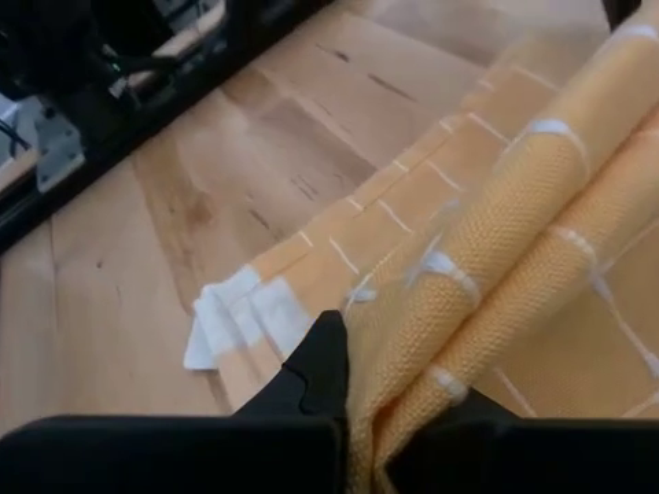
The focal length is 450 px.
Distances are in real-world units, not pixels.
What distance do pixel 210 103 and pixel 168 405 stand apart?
263mm

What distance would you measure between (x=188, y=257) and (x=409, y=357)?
22.7 centimetres

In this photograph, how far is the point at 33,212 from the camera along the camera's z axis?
15.08 inches

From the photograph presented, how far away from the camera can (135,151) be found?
39.0cm

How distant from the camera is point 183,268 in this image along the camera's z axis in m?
0.272

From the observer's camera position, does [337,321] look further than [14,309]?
No

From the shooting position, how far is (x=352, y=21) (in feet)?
1.185

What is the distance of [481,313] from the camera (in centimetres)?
7.7

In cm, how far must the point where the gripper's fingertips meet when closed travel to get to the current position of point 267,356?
10.0

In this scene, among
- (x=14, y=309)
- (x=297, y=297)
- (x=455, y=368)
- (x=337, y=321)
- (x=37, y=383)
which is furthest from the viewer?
(x=14, y=309)

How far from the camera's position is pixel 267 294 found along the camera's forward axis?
8.60 inches

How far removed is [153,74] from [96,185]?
0.386 ft

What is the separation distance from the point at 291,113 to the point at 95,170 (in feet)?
0.640

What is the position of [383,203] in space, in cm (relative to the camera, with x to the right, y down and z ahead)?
(2.7, -2.2, 22.5)

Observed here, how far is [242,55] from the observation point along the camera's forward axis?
389 mm

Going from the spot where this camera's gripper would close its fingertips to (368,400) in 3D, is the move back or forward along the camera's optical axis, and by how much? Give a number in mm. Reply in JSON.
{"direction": "back", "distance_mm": 41}

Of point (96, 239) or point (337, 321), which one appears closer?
point (337, 321)

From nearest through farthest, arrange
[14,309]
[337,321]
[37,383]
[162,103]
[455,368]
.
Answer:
[455,368]
[337,321]
[37,383]
[14,309]
[162,103]

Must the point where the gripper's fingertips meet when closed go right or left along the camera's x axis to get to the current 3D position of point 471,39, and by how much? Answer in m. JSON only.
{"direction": "right", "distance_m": 0.084}

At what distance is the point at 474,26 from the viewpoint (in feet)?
0.962

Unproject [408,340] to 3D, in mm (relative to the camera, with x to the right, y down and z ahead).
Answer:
(13, 15, 72)

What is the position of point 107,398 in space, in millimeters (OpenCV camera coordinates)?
(-122, 84, 237)

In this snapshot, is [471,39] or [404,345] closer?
[404,345]

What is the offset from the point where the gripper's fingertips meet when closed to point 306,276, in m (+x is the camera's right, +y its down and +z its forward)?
(-0.016, -0.006, 0.107)

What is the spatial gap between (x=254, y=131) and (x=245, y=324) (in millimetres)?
168

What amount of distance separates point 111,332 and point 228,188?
11.8cm

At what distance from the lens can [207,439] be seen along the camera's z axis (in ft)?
0.111
